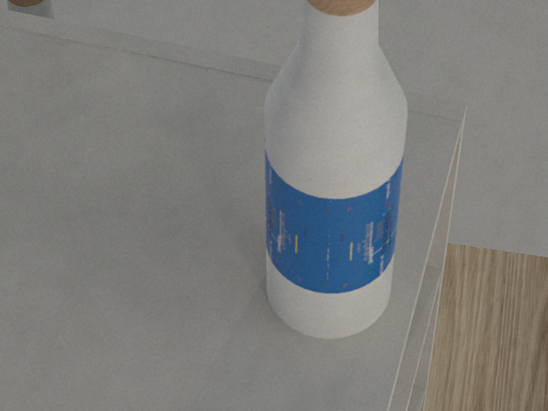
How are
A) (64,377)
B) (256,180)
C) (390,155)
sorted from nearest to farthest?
1. (390,155)
2. (64,377)
3. (256,180)

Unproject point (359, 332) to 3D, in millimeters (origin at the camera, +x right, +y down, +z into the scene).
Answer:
(40, 60, 841)

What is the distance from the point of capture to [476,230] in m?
2.490

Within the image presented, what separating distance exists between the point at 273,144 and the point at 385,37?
197.5cm

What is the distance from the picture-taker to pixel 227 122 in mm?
913

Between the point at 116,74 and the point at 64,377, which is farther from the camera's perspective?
the point at 116,74

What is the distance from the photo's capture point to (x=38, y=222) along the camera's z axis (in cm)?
87.8

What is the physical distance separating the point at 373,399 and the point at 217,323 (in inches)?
3.29

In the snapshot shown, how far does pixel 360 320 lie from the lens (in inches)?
32.77

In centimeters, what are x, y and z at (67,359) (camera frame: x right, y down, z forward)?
(-9.7, 7.2, 83.3)

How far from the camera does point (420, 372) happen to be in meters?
1.131

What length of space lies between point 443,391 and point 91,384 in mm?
536

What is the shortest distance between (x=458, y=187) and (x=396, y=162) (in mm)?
1796

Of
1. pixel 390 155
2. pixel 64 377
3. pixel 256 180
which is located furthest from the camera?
pixel 256 180

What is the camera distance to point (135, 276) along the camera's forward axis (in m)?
0.859

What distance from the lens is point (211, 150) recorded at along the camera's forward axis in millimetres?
903

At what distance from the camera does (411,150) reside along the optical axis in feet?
2.960

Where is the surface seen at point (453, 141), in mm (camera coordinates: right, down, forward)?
(91, -33, 905)

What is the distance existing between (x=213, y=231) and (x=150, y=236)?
3.1 centimetres

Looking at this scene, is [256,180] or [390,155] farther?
[256,180]

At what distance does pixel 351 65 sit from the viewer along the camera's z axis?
0.696m

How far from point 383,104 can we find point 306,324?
0.498 feet
